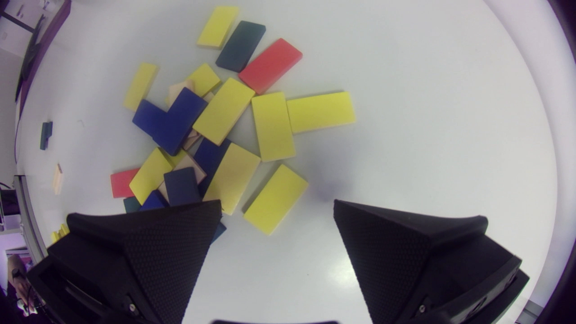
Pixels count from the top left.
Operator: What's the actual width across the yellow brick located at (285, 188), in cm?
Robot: Around 2.0 centimetres, I'd say.
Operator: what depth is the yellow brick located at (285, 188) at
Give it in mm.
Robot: 124 millimetres from the camera.
